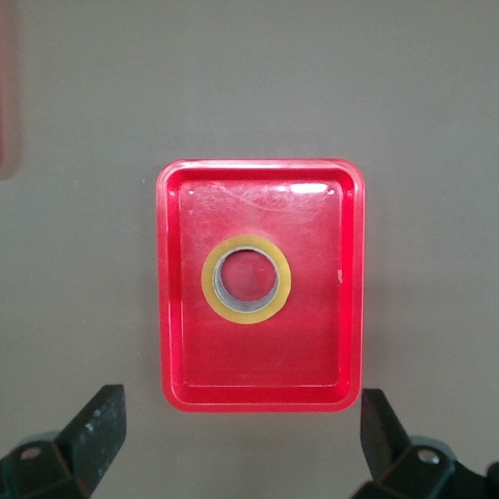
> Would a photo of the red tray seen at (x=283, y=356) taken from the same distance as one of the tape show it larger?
yes
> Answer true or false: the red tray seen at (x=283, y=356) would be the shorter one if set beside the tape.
false
